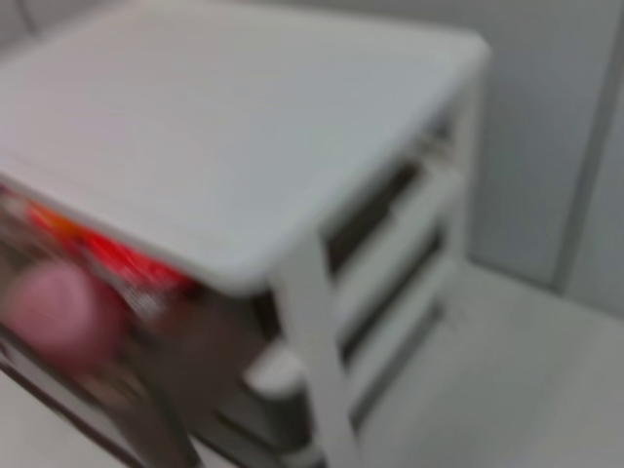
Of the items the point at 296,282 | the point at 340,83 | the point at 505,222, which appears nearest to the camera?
the point at 296,282

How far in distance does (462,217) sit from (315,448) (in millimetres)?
201

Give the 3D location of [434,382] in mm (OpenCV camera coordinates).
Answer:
(117, 131, 515)

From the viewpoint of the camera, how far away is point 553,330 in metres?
0.537

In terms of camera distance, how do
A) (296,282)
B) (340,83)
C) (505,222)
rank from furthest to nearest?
(505,222) → (340,83) → (296,282)

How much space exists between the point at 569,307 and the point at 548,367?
0.220 feet

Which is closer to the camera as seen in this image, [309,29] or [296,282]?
[296,282]

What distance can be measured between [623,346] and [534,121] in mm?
213

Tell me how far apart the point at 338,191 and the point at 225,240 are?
61 millimetres

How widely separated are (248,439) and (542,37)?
34.5 centimetres

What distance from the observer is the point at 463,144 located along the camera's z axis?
1.345 feet

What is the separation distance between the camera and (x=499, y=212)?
1.831ft

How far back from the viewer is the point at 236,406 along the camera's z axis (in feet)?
1.187

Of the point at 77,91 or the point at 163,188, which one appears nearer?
the point at 163,188

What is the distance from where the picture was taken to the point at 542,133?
1.579ft

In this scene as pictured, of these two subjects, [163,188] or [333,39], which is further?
[333,39]

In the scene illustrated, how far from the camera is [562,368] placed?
51.4 cm

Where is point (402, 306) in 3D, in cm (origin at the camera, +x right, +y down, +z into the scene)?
(7.7, 5.7, 44.1)

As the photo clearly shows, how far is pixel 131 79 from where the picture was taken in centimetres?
38.1

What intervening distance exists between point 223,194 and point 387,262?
0.431ft

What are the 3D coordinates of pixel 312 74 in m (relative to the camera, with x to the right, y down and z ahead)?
(0.010, -0.093, 0.364)

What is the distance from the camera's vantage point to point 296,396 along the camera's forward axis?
34.0cm

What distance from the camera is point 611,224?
0.500 m
